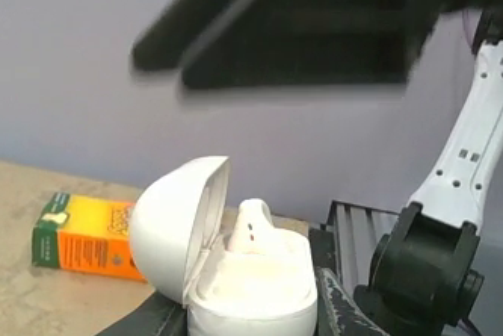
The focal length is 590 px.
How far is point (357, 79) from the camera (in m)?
0.210
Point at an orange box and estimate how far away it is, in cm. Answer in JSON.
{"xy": [80, 233], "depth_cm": 56.1}
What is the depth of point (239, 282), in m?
0.111
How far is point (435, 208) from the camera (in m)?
0.485
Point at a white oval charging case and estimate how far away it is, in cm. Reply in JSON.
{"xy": [242, 280], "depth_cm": 11.2}
